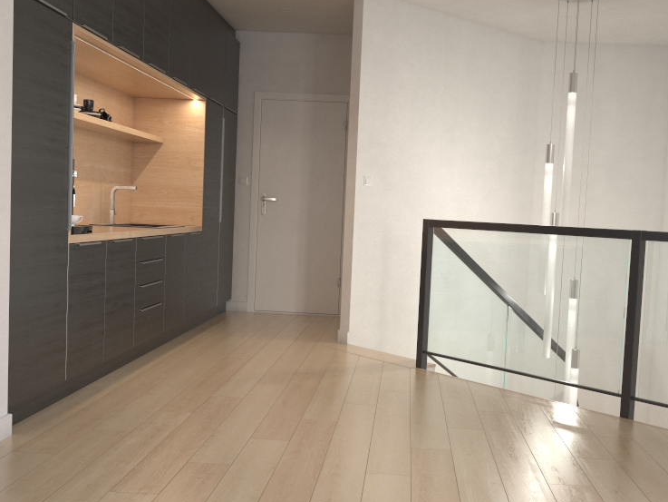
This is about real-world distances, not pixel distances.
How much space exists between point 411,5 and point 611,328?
130 inches

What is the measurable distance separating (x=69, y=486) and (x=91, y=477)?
0.37ft

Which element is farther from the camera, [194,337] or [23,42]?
[194,337]

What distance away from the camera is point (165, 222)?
6702 millimetres

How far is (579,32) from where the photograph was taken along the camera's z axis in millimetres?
7075

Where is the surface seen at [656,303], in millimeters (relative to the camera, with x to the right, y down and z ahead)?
(1674, 273, 4097)

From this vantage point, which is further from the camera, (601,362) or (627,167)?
(627,167)

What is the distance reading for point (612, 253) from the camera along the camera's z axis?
4.29 m

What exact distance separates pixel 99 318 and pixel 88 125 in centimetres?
150

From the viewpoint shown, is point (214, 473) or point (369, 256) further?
point (369, 256)

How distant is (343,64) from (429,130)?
150cm

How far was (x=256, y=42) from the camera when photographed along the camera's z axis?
307 inches

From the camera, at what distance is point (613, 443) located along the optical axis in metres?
3.72

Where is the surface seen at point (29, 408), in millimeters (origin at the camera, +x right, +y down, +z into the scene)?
(-1436, 745, 3850)

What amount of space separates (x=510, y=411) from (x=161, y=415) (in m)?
1.82

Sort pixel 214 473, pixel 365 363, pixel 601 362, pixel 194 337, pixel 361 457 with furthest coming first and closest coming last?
1. pixel 194 337
2. pixel 365 363
3. pixel 601 362
4. pixel 361 457
5. pixel 214 473

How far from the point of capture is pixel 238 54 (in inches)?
306

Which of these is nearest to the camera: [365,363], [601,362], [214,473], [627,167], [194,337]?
[214,473]

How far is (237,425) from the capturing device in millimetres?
3818

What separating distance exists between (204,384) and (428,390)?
130 cm

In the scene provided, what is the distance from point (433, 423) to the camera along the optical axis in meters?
3.97

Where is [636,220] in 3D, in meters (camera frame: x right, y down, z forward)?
(2.88, -0.29, 7.54)

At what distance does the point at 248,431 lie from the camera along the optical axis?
3716 mm
